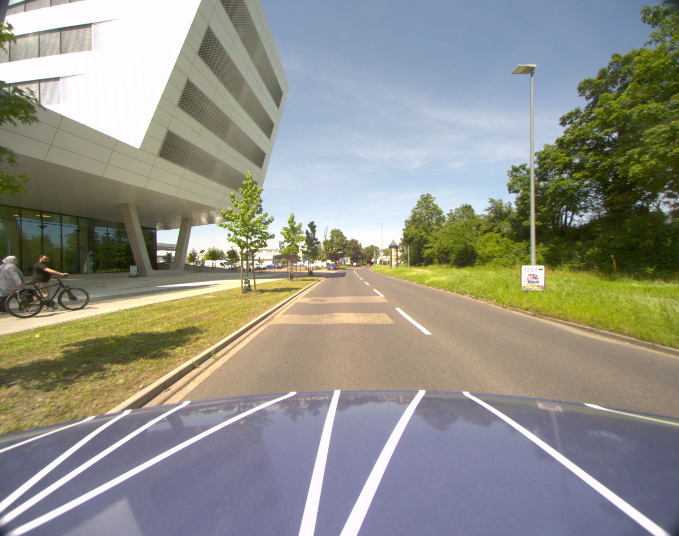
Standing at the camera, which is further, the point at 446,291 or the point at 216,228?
the point at 446,291

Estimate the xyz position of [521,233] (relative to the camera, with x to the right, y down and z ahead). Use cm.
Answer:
(2180, -412, 3022)

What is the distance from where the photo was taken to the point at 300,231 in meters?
20.3

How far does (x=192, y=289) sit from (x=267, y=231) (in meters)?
7.59

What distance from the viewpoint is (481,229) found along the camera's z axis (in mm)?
39981

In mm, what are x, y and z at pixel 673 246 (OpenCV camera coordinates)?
(19923, -1291, 15113)

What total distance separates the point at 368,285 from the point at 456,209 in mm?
43588

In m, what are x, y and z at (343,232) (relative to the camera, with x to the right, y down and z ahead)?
(1.12, -9.56, 67.33)

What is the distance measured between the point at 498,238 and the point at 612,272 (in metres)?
19.2

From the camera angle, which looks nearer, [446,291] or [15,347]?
[15,347]

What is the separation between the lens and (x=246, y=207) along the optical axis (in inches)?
460

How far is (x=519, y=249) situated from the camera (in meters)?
28.1

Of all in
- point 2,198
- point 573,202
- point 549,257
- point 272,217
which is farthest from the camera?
point 573,202

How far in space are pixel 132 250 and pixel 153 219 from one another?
21.9 ft

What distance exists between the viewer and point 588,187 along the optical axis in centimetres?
2232

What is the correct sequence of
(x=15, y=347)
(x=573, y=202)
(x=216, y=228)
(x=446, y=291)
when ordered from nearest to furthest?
(x=15, y=347) < (x=216, y=228) < (x=446, y=291) < (x=573, y=202)

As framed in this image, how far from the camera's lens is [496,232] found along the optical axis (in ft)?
119

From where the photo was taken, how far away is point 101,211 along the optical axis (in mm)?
23853

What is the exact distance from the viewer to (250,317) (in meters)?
7.33

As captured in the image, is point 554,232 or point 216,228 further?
point 554,232

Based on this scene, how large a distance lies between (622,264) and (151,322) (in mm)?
28361

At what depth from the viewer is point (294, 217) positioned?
2000 cm

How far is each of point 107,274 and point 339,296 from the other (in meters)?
27.1
